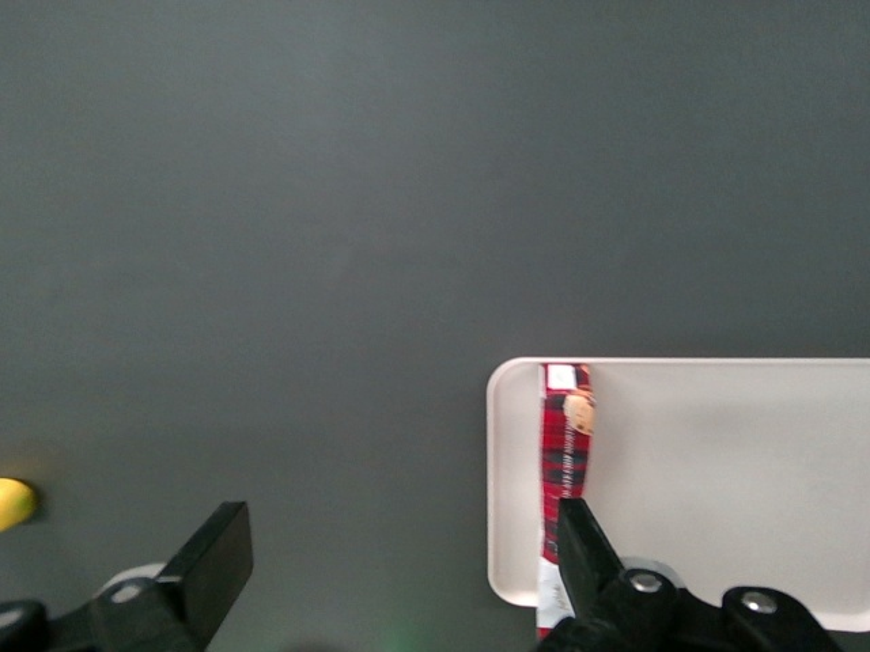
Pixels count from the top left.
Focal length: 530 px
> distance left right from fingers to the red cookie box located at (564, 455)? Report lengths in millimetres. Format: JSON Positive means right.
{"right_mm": 116}
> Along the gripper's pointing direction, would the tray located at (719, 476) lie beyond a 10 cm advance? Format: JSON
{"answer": true}
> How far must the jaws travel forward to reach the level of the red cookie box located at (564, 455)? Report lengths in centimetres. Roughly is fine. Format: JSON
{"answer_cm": 25}
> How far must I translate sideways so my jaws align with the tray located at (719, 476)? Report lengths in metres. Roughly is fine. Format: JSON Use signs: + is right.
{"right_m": 0.27}
